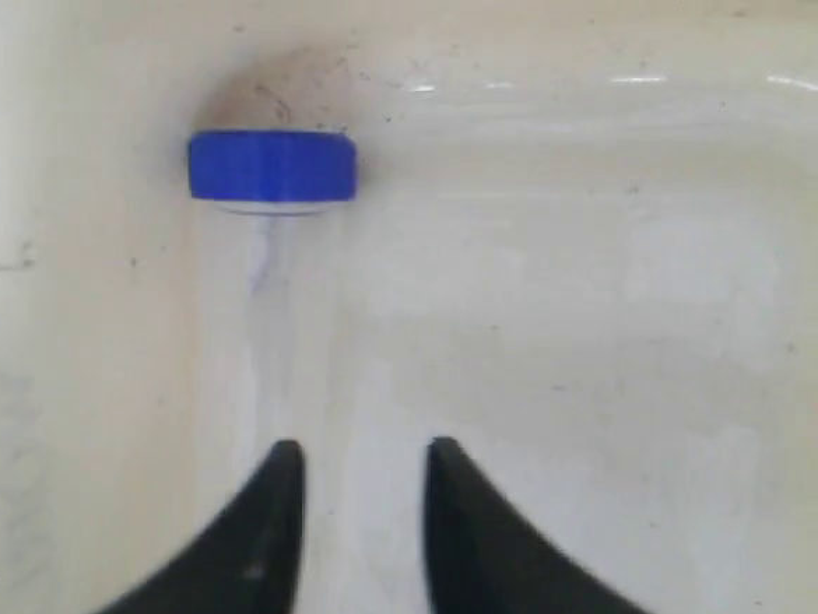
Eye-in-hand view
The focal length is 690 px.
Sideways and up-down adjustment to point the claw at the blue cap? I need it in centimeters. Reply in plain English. 1.9 cm left and 5.2 cm up to line up with the blue cap.
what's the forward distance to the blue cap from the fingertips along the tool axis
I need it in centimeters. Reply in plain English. 2.4 cm forward.
